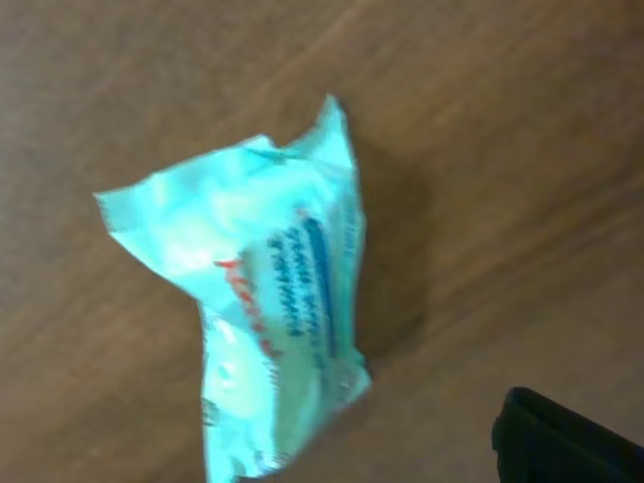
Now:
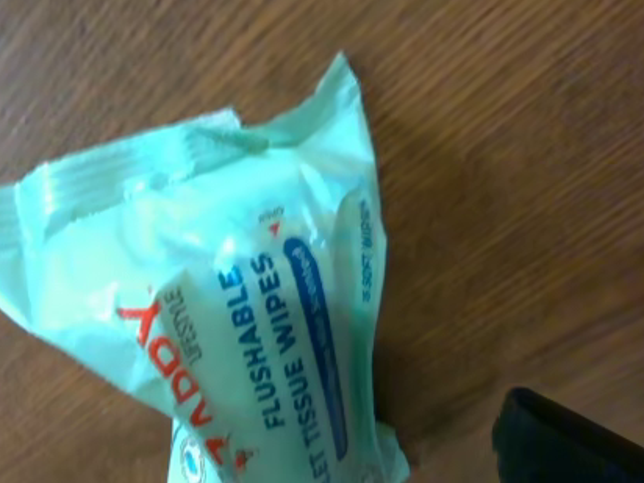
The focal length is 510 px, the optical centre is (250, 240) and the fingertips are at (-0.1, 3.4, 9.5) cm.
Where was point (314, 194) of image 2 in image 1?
[320, 190]
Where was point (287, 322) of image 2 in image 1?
[304, 269]
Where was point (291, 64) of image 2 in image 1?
[299, 103]
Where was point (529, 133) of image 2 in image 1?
[448, 150]
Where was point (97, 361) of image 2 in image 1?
[201, 292]
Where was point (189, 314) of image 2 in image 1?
[252, 264]
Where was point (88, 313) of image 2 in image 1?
[194, 264]
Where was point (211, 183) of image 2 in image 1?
[258, 183]
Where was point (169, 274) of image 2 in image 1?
[243, 240]
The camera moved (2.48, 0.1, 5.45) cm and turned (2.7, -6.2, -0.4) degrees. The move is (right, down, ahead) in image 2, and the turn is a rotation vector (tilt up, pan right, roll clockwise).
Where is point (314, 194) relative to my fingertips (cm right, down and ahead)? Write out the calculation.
Match in image 1: (320, 190)
Lens distortion: small
Corrected for the turn = (320, 190) rotated by (-2.7, 6.2, 0.4) degrees = (377, 214)
Disparity in x = 377 - 314 = 63 px
Pixels from centre = 377 - 250 = 127 px
Depth = (focal length * move right - pixels from centre * move ahead) / disparity = (510 * 2.48 - 127 * 5.45) / 63 = (1264.8 - 692.15) / 63 = 572.65 / 63 = 9.1 cm
Right of the camera = (x - centre x) * depth / focal length = (314 - 250) * 9.1 / 510 = 1.1 cm
Down from the camera = (y - centre y) * depth / focal length = (194 - 240) * 9.1 / 510 = -0.8 cm
Offset = (right, down, depth) - fingertips = (1.1, -0.8, 9.1) - (-0.1, 3.4, 9.5) = (1.2, -4.2, -0.4) cm
If I closed now, would that point be between the fingertips? no
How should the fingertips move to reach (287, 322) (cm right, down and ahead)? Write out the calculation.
Match in image 1: (304, 269)
Lens distortion: small
Corrected for the turn = (304, 269) rotated by (-2.7, 6.2, 0.4) degrees = (361, 295)
Disparity in x = 361 - 287 = 74 px
Pixels from centre = 361 - 250 = 111 px
Depth = (focal length * move right - pixels from centre * move ahead) / disparity = (510 * 2.48 - 111 * 5.45) / 74 = (1264.8 - 604.95) / 74 = 659.85 / 74 = 8.9 cm
Right of the camera = (x - centre x) * depth / focal length = (287 - 250) * 8.9 / 510 = 0.6 cm
Down from the camera = (y - centre y) * depth / focal length = (322 - 240) * 8.9 / 510 = 1.4 cm
Offset = (right, down, depth) - fingertips = (0.6, 1.4, 8.9) - (-0.1, 3.4, 9.5) = (0.7, -2.0, -0.6) cm
If I closed now, would that point be between the fingertips? no
